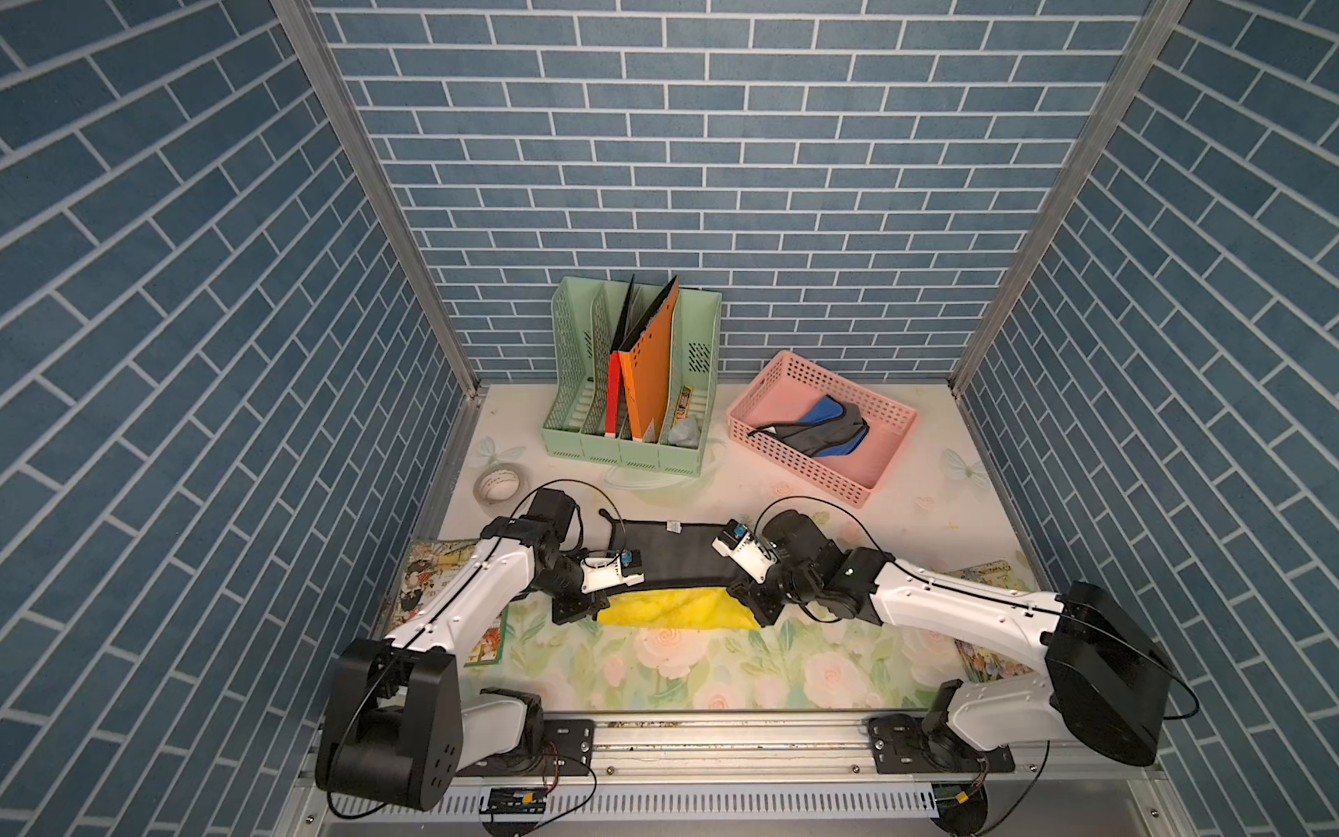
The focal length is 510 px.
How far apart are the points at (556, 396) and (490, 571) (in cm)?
58.9
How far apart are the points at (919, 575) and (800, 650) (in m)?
0.35
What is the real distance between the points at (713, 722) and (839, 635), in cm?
24.6
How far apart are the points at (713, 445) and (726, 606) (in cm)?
38.2
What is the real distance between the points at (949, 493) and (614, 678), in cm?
74.7
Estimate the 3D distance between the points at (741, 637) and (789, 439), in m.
0.40
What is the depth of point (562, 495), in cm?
73.1
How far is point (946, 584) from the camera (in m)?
0.54
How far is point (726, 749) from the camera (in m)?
0.77
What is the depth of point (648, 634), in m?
0.86
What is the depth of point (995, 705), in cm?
57.5
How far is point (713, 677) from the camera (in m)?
0.82
